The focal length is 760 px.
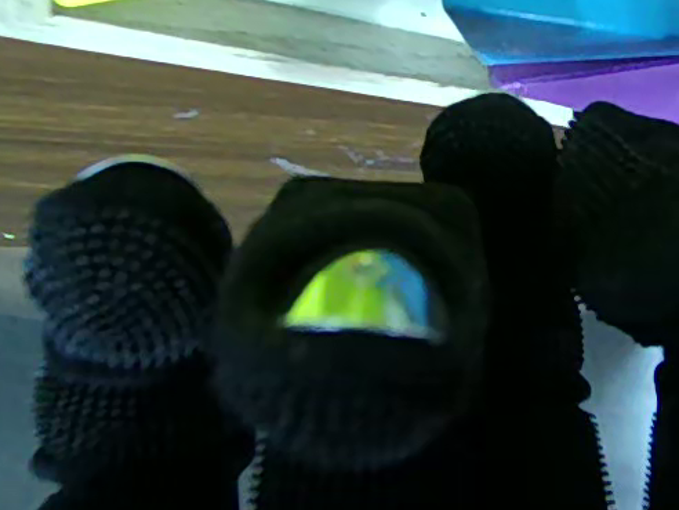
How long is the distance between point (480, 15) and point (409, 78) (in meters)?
0.03

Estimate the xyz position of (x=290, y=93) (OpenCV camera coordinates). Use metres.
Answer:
(-0.011, -0.036, 0.170)

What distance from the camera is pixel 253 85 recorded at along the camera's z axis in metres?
0.17

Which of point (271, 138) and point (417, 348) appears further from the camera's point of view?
point (271, 138)

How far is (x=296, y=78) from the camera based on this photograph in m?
0.13

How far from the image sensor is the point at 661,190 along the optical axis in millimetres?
81

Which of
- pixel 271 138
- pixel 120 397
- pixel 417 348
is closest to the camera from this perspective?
pixel 417 348

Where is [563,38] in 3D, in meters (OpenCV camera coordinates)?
(0.033, -0.032, 0.105)

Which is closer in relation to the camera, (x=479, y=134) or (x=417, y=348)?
(x=417, y=348)

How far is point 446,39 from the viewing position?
0.13 metres

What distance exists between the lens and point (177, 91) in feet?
0.56

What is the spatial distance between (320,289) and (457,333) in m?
0.01

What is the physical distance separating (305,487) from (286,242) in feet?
0.08

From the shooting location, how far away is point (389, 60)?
0.425 ft

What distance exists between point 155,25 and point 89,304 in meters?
0.05

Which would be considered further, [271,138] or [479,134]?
[271,138]

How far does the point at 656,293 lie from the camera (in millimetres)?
78

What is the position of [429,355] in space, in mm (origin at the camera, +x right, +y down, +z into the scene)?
(9, 10, 74)

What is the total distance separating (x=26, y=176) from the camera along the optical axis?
23.5 cm

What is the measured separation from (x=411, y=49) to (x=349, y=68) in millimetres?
13

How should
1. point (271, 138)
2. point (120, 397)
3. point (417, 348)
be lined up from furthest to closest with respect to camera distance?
point (271, 138) → point (120, 397) → point (417, 348)

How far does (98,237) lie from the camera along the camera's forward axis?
0.09m

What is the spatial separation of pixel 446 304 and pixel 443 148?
3.6 cm
